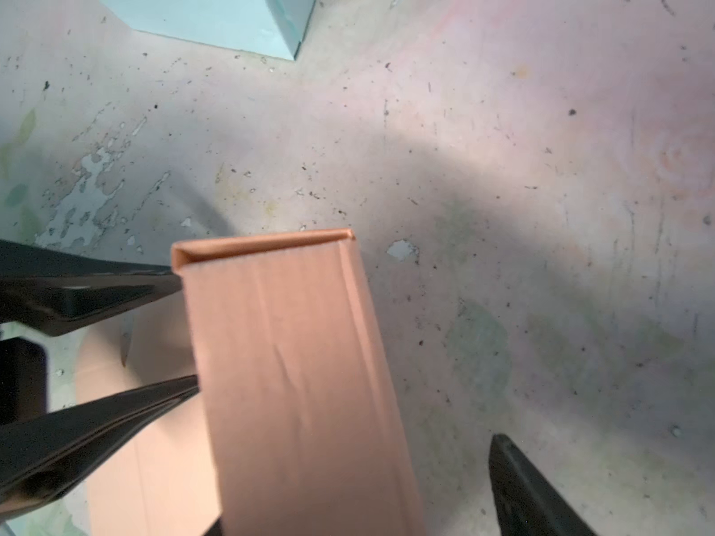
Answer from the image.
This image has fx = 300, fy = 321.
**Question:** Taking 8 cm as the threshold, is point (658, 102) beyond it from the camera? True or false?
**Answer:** true

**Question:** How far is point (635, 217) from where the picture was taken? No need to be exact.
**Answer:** 13 cm

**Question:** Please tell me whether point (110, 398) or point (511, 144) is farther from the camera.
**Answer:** point (511, 144)

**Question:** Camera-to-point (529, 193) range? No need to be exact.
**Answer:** 15 cm

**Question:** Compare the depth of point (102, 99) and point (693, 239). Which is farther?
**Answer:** point (102, 99)

